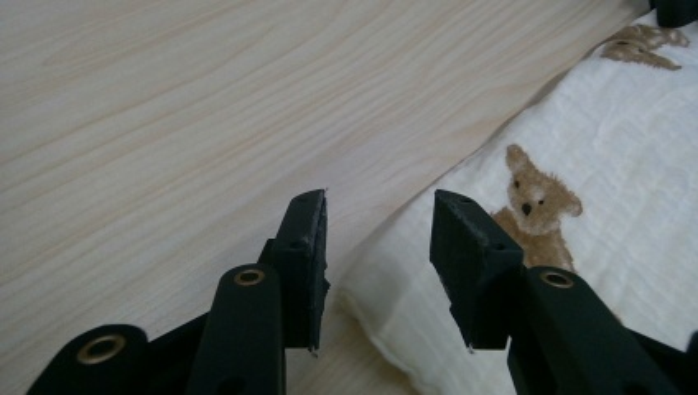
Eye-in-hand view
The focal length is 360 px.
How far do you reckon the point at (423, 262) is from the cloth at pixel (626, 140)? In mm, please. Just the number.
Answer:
131
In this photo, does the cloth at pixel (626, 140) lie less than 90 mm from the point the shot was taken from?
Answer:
no
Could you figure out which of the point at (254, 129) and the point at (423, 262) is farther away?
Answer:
point at (254, 129)
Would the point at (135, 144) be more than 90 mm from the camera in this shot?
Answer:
yes
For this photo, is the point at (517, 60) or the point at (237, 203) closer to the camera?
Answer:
point at (237, 203)
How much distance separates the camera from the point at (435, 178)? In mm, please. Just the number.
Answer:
163
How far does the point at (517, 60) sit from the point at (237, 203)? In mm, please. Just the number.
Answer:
175
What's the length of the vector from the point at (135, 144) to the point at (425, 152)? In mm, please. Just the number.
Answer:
133
